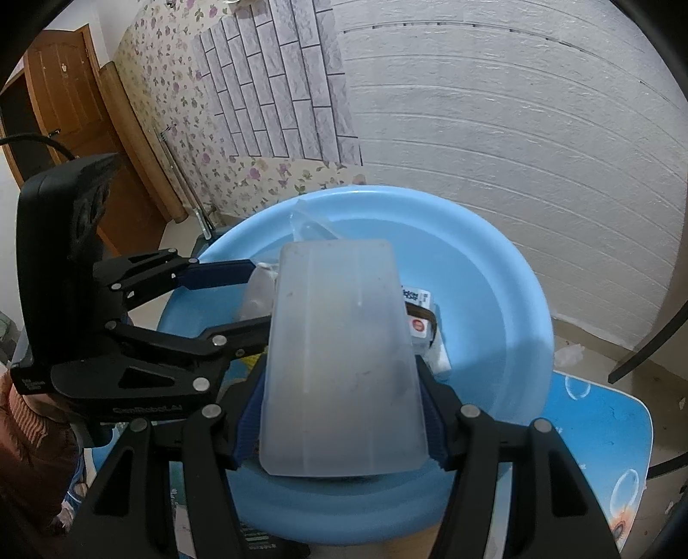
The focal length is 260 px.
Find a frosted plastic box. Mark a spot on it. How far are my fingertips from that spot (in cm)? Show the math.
Where the fingertips would meet: at (343, 363), depth ≈ 12.9 cm
Frosted plastic box: at (340, 366), depth ≈ 9.6 cm
Ahead = object depth - fingertip depth = 9.6 - 12.9 = -3.3 cm
Right of the fingertips ≈ -0.1 cm
Down from the fingertips ≈ -0.8 cm
Distance = √(ahead² + right² + down²) = √((-3.3)² + (-0.1)² + (-0.8)²) = 3.4 cm
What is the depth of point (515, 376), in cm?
10.9
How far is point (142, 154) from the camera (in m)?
1.282
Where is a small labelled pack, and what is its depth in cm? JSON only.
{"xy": [419, 320], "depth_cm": 15.4}
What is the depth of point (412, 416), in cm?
8.4
